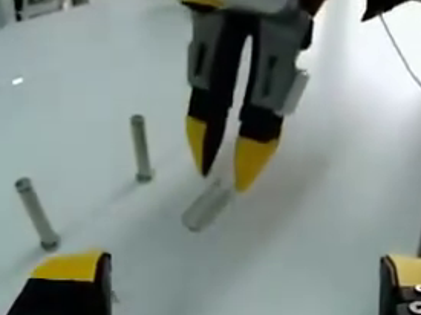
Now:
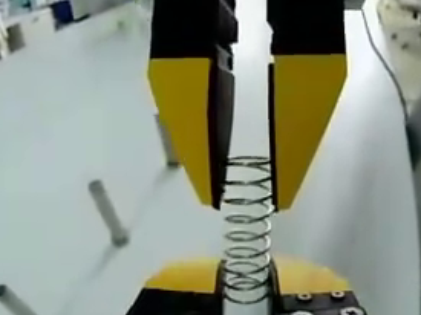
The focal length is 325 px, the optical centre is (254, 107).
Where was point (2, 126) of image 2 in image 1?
[55, 65]
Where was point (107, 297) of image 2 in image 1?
[117, 223]
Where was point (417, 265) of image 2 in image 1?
hidden
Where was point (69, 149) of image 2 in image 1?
[116, 96]
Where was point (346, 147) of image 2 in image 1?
[373, 149]
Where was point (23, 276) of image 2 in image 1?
[43, 190]
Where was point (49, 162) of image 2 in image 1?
[94, 103]
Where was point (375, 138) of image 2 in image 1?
[403, 148]
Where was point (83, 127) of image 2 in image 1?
[134, 81]
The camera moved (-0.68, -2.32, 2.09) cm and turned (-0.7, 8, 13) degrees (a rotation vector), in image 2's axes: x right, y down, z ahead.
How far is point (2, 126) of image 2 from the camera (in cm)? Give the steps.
Match in image 1: (55, 65)
Lens distortion: too large to triangulate
Depth ~ 42.5 cm
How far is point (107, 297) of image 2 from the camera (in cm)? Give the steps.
Match in image 1: (117, 223)
Lens distortion: too large to triangulate
Depth ~ 17.7 cm
